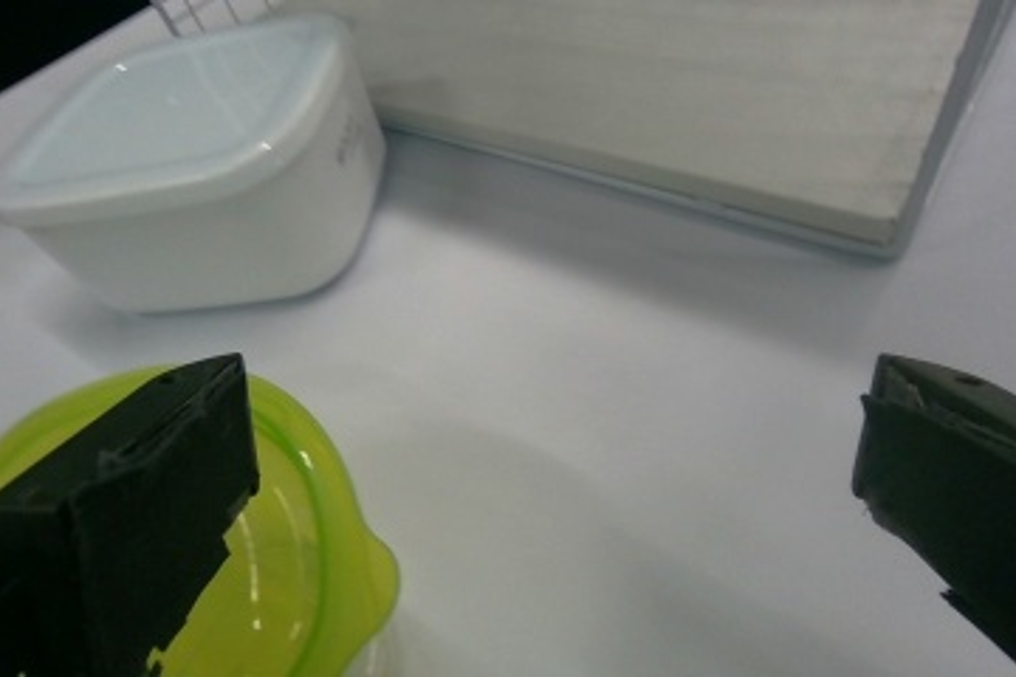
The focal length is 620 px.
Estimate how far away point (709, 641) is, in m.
0.137
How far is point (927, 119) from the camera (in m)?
0.201
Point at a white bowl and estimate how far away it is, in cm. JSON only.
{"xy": [196, 162], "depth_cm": 18.7}
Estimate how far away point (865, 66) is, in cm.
22.5
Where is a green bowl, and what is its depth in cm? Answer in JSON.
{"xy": [272, 562], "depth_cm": 16.4}
